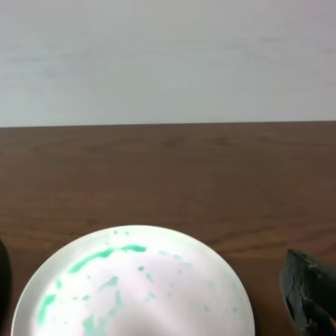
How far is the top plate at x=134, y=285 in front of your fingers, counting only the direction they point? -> Looking down the gripper's axis, the fingertips are behind the top plate at x=134, y=285 by 134 mm.
